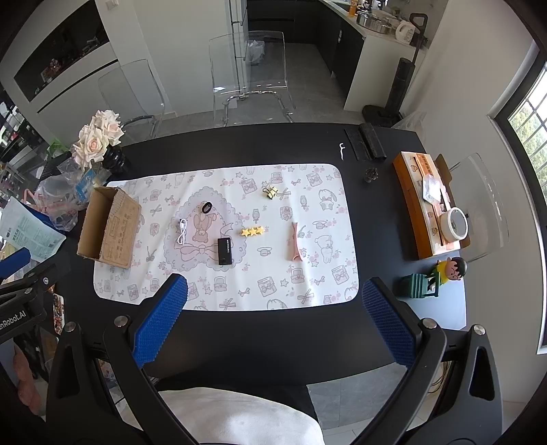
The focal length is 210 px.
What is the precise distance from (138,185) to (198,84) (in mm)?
1316

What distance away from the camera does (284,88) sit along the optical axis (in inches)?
44.70

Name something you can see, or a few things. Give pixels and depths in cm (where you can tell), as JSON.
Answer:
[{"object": "pink hair clip", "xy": [295, 242], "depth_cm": 53.4}, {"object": "black ring", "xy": [206, 206]}, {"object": "patterned white mat", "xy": [274, 298], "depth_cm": 48.5}, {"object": "white cup", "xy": [454, 224], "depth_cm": 45.2}, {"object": "gold binder clip", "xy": [271, 191], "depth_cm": 57.7}, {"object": "green stand", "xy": [419, 286], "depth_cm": 45.1}]

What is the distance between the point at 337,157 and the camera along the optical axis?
63.3 centimetres

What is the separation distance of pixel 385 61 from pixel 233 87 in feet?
3.951

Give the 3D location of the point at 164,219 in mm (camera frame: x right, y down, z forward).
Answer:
(-318, 7, 546)

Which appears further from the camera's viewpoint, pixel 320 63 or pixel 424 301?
pixel 320 63

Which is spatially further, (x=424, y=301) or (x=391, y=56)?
(x=391, y=56)

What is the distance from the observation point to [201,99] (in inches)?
62.44

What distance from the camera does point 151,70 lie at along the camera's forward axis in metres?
1.148

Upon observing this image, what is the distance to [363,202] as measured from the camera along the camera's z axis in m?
0.580

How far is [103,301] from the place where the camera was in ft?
1.475

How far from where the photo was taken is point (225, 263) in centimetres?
49.4

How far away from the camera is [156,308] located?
7.7 centimetres

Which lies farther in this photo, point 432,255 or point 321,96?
point 321,96

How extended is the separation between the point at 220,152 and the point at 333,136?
383 millimetres

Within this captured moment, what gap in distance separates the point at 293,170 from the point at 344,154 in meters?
0.186

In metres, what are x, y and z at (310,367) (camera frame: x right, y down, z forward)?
(0.089, 0.376, 0.421)
